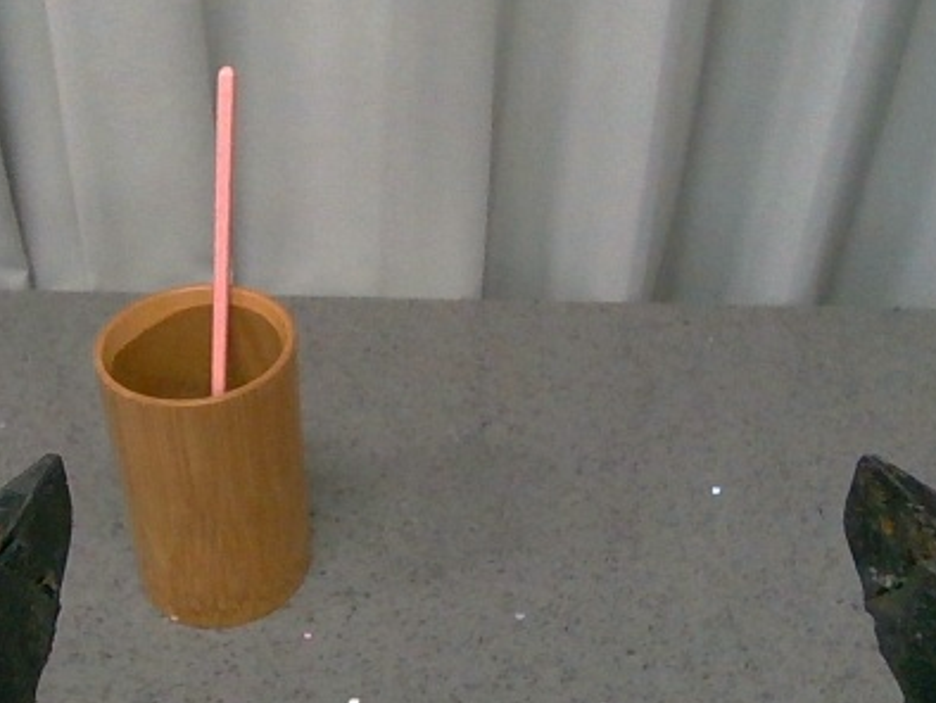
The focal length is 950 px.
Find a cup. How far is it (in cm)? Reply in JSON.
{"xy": [214, 488], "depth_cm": 37.3}
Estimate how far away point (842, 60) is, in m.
0.568
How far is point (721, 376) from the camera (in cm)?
57.8
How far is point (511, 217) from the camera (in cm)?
65.8
